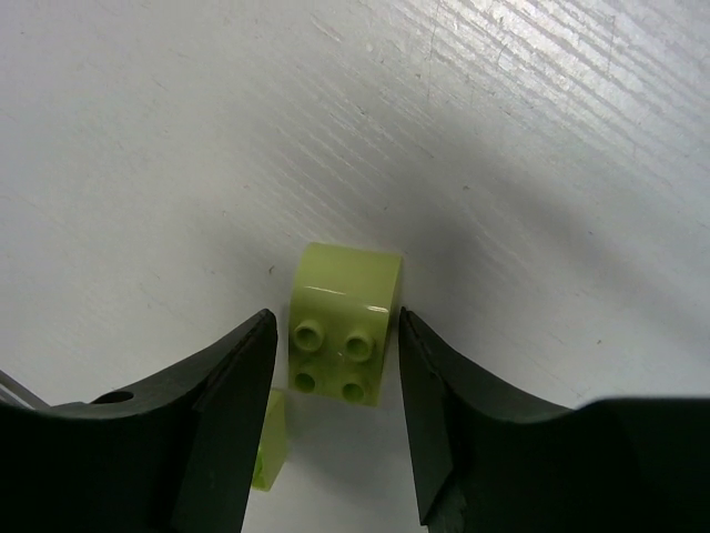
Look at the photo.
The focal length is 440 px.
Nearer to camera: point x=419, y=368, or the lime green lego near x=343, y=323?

I'd say point x=419, y=368.

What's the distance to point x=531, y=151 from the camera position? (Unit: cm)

12.3 centimetres or so.

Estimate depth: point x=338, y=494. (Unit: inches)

I'd estimate 7.3 inches.

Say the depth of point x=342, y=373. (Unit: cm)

Depth: 13.9 centimetres.

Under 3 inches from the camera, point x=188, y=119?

no

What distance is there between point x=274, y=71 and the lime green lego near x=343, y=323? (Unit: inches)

approx 3.1 inches

